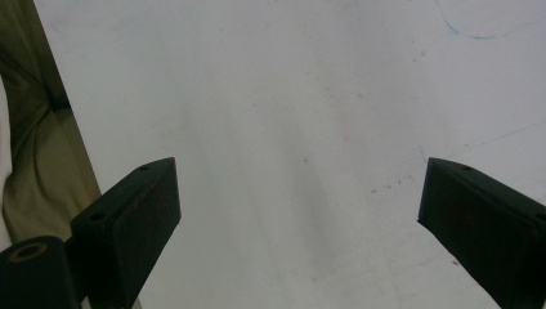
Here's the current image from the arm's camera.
Q1. For the point at (502, 75) and the point at (486, 210), how much farther from the camera is the first? No need to be exact.
A1. Around 14 centimetres.

Q2. how far the point at (502, 75) from the point at (420, 68)
No need to be exact.
A2. Around 6 centimetres.

Q3. Estimate how far the point at (222, 161) lies from the point at (510, 57) in the physical scene. No need to be exact.
A3. Around 23 centimetres.

Q4. How far away from the viewer does the point at (178, 133) sit? No need to be exact.
A4. Around 22 centimetres.

Q5. please estimate depth for the point at (385, 182)
No need to be exact.
A5. Around 21 centimetres.

Q6. Could you tell me how far apart the point at (486, 210) and the point at (178, 133) really are? No need to be exact.
A6. Around 20 centimetres.

Q7. What's the camera's distance to the point at (510, 57)? No need to be exact.
A7. Around 21 centimetres.

Q8. I'd like the distance from the camera to the point at (420, 68). No need to be exact.
A8. Around 21 centimetres.

